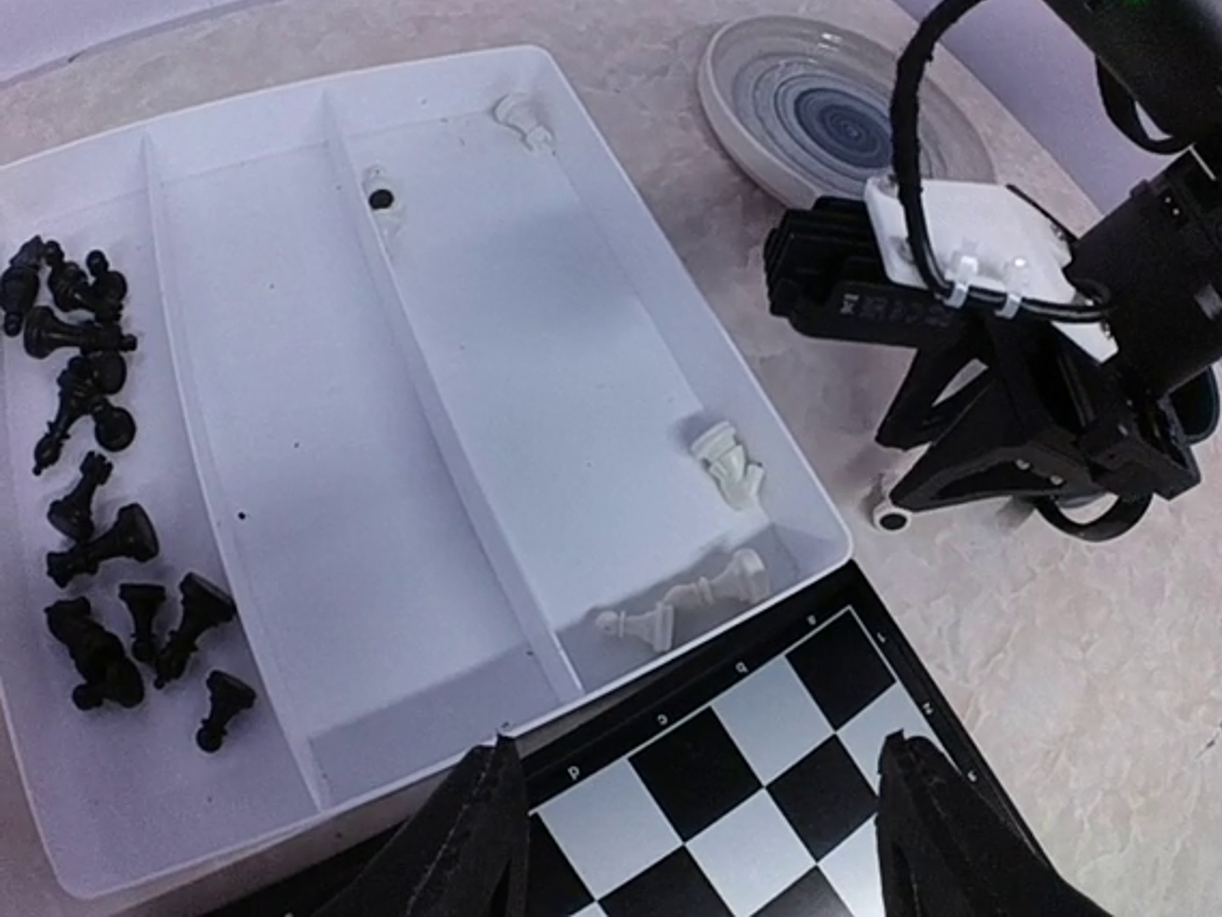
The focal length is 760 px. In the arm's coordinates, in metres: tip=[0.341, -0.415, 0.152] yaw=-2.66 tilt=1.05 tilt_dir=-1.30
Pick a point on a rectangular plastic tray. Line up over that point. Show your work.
Rectangular plastic tray: pixel (259, 420)
Where the gripper would land: (552, 801)
Gap right in the picture ≈ -0.109 m
Gap up in the picture ≈ 0.115 m
Picture right, in the arm's axes = (cos(yaw), sin(yaw)) = (cos(-2.66), sin(-2.66)) = (-0.886, -0.463)
Picture up, in the arm's axes = (-sin(yaw), cos(yaw)) = (0.463, -0.886)
Move = gap right × picture right + gap up × picture up = -0.109 × (-0.886, -0.463) + 0.115 × (0.463, -0.886) = (0.150, -0.051) m
New position = tip + move = (0.341, -0.415) + (0.150, -0.051) = (0.491, -0.466) m
Length of the move = √(0.150² + (-0.051)²) = 0.158 m
Lined up to begin with (within 0.02 m)? 0.158 ≥ 0.02, so no
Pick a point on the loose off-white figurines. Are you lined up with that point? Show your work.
Loose off-white figurines: pixel (732, 463)
Where the gripper would land: (552, 801)
Gap right in the picture ≈ 0.061 m
Gap up in the picture ≈ 0.118 m
Picture right, in the arm's axes = (cos(yaw), sin(yaw)) = (cos(-2.66), sin(-2.66)) = (-0.886, -0.463)
Picture up, in the arm's axes = (-sin(yaw), cos(yaw)) = (0.463, -0.886)
Move = gap right × picture right + gap up × picture up = 0.061 × (-0.886, -0.463) + 0.118 × (0.463, -0.886) = (0.001, -0.133) m
New position = tip + move = (0.341, -0.415) + (0.001, -0.133) = (0.342, -0.548) m
Length of the move = √(0.001² + (-0.133)²) = 0.133 m
Lined up (within 0.02 m)? 0.133 ≥ 0.02, so no
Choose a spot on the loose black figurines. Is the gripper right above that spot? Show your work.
Loose black figurines: pixel (132, 532)
Where the gripper would land: (552, 801)
Gap right in the picture ≈ -0.139 m
Gap up in the picture ≈ 0.062 m
Picture right, in the arm's axes = (cos(yaw), sin(yaw)) = (cos(-2.66), sin(-2.66)) = (-0.886, -0.463)
Picture up, in the arm's axes = (-sin(yaw), cos(yaw)) = (0.463, -0.886)
Move = gap right × picture right + gap up × picture up = -0.139 × (-0.886, -0.463) + 0.062 × (0.463, -0.886) = (0.152, 0.009) m
New position = tip + move = (0.341, -0.415) + (0.152, 0.009) = (0.493, -0.406) m
Length of the move = √(0.152² + 0.009²) = 0.152 m
Lined up (within 0.02 m)? 0.152 ≥ 0.02, so no
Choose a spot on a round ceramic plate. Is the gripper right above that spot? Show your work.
Round ceramic plate: pixel (827, 110)
Where the gripper would land: (552, 801)
Gap right in the picture ≈ 0.133 m
Gap up in the picture ≈ 0.356 m
Picture right, in the arm's axes = (cos(yaw), sin(yaw)) = (cos(-2.66), sin(-2.66)) = (-0.886, -0.463)
Picture up, in the arm's axes = (-sin(yaw), cos(yaw)) = (0.463, -0.886)
Move = gap right × picture right + gap up × picture up = 0.133 × (-0.886, -0.463) + 0.356 × (0.463, -0.886) = (0.047, -0.377) m
New position = tip + move = (0.341, -0.415) + (0.047, -0.377) = (0.388, -0.792) m
Length of the move = √(0.047² + (-0.377)²) = 0.380 m
Lined up (within 0.02 m)? 0.380 ≥ 0.02, so no
